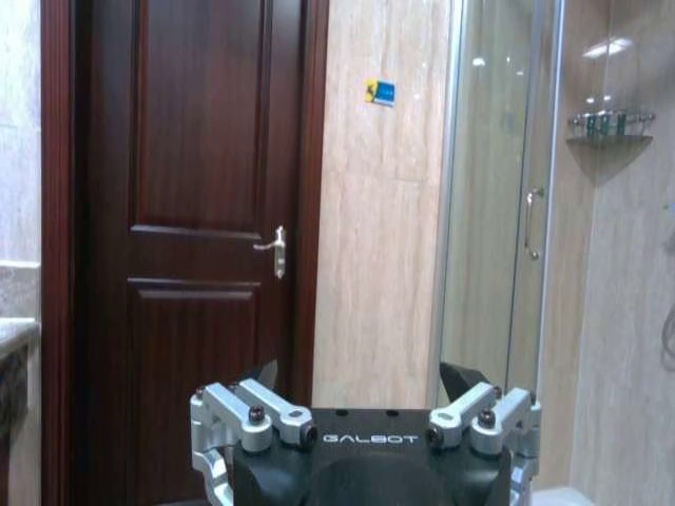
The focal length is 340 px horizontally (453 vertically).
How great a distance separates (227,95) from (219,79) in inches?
1.85

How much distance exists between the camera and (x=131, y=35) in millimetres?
1138

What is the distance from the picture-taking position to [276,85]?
129.7 cm

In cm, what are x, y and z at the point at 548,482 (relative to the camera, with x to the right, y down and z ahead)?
(101.7, 84.9, 169.5)

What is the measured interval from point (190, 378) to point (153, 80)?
80.4 cm

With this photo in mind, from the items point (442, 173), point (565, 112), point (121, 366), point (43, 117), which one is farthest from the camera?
point (565, 112)

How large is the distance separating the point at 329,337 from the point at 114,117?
937 mm

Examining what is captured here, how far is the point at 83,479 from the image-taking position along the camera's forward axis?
1.165 metres

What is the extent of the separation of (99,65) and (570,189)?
77.24 inches

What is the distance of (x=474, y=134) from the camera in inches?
52.34

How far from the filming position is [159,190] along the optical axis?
3.909ft

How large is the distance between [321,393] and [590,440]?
4.227 feet

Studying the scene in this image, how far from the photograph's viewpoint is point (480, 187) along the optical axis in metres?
1.271

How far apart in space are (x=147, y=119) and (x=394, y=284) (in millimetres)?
1008

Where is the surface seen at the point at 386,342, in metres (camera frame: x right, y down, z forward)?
(0.171, 0.264, 1.389)

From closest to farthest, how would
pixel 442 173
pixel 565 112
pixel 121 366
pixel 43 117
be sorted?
pixel 43 117 < pixel 121 366 < pixel 442 173 < pixel 565 112

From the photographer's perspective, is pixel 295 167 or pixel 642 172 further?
pixel 642 172

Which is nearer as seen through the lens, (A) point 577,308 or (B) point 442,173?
(B) point 442,173

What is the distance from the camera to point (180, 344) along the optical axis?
124.4cm

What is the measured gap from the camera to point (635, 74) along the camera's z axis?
149.3 cm

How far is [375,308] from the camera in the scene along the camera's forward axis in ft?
4.481

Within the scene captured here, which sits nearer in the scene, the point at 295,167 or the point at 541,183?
the point at 541,183

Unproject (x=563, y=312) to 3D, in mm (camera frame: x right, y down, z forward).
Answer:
(1072, 211, 1671)
